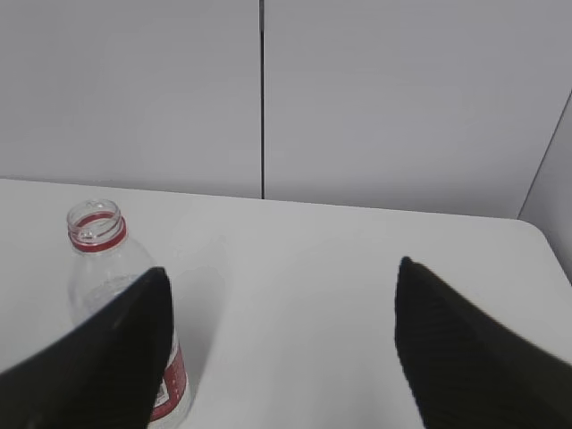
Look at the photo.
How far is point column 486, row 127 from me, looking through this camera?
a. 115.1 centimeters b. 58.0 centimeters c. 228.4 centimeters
b
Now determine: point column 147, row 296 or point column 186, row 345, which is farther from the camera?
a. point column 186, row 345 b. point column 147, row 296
a
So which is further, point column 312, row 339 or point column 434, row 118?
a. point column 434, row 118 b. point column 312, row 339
a
